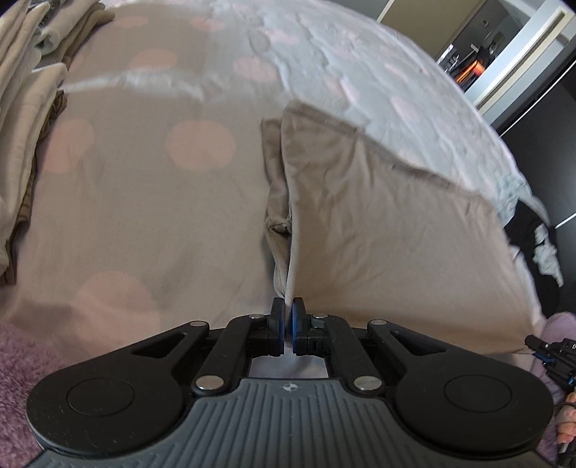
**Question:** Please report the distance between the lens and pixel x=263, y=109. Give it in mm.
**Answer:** 295

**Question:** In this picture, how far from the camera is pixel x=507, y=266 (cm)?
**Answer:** 34.0

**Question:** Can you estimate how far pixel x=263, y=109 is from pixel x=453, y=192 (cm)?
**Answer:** 29.9

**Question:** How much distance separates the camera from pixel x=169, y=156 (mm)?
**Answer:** 222

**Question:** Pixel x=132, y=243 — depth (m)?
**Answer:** 0.179

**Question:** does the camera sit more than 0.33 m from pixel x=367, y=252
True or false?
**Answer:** False.

